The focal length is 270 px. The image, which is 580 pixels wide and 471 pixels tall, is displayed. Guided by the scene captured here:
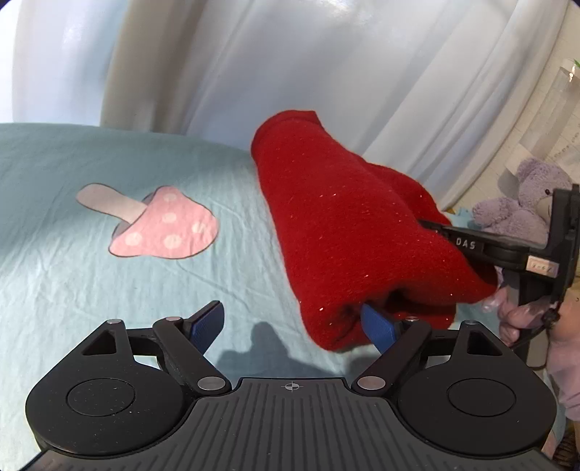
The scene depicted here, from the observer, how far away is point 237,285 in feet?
0.744

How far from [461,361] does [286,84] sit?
46.1 cm

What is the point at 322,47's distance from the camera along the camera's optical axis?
1.204ft

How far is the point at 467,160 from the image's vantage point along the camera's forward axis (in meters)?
0.665

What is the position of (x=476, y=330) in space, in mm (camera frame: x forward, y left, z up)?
(76, -67, -33)

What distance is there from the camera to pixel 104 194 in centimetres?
22.9

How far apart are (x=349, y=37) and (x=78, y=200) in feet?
1.510

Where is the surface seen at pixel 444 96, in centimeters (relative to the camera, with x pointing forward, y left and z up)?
(46.7, -33.9, 31.6)

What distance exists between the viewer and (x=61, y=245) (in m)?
0.171

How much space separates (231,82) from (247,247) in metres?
0.291

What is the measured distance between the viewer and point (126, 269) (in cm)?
18.9

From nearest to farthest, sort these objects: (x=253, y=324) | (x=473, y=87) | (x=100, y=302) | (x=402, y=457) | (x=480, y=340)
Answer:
1. (x=402, y=457)
2. (x=480, y=340)
3. (x=100, y=302)
4. (x=253, y=324)
5. (x=473, y=87)

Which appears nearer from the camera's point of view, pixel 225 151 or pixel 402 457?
pixel 402 457

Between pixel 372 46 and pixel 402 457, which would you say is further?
pixel 372 46

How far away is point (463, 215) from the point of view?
0.669 meters

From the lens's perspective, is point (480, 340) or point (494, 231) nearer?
point (480, 340)

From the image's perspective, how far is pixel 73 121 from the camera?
11.89 inches

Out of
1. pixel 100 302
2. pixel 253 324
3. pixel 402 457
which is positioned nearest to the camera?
pixel 402 457

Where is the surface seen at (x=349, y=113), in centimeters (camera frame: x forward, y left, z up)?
(48.3, -11.5, 24.5)

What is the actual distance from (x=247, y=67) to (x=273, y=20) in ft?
0.294

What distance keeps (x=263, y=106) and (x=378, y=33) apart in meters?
0.252

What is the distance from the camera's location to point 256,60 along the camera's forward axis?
1.183ft

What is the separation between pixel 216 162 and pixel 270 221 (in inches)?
4.79
